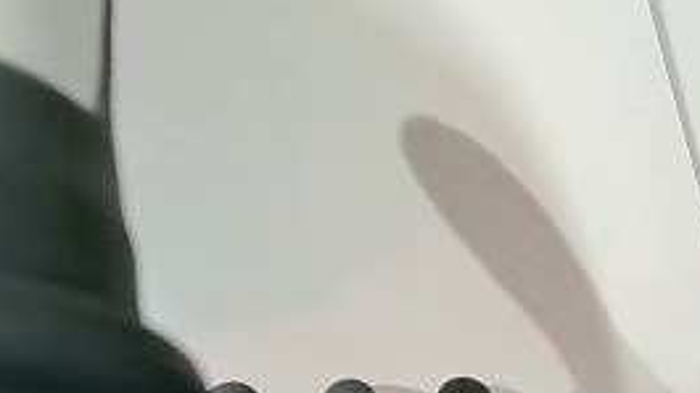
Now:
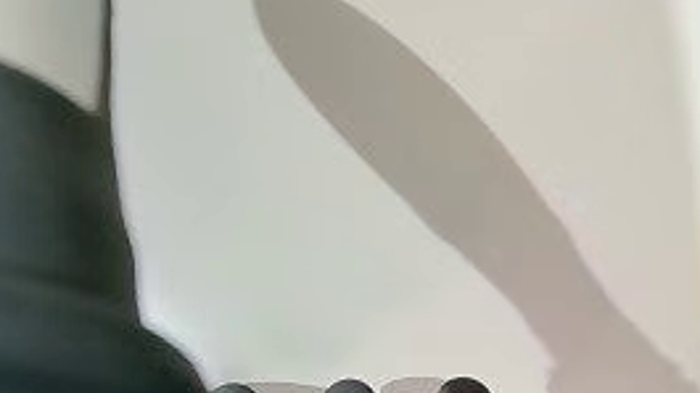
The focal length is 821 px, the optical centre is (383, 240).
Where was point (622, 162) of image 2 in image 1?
[545, 176]
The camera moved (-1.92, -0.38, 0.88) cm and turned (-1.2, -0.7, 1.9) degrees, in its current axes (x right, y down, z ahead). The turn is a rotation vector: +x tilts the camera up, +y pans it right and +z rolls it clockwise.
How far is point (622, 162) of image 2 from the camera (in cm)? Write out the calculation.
In image 1: (545, 176)
Lens distortion: small
Corrected for the turn = (545, 176) rotated by (1.2, 0.7, -1.9) degrees = (553, 153)
Shift in x = 553 - 622 = -69 px
Pixels from centre = 553 - 383 = 170 px
Depth = (focal length * move right - pixels from centre * move ahead) / shift = (821 * (-1.92) - 170 * 0.88) / (-69) = (-1576.32 - 149.6) / (-69) = -1725.92 / (-69) = 25.0 cm
